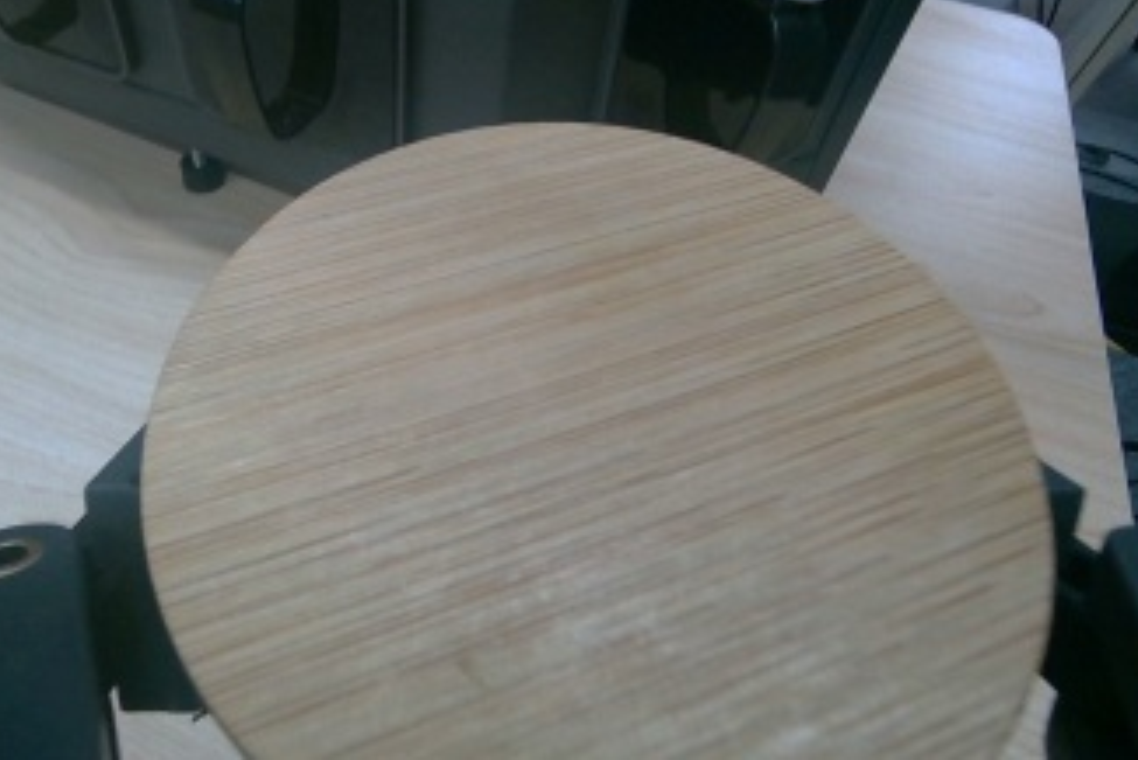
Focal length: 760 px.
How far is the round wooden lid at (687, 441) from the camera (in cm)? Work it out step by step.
Actual size ≈ 7.7 cm
Endpoints: (148, 441), (1027, 441)
Size in the image = 1027 - 148 = 879 px
Distance = focal length · actual size / size in the image = 760 · 7.7 / 879 = 6.7 cm
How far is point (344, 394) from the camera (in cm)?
6.8
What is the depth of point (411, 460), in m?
0.064
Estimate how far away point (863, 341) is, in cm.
7.2
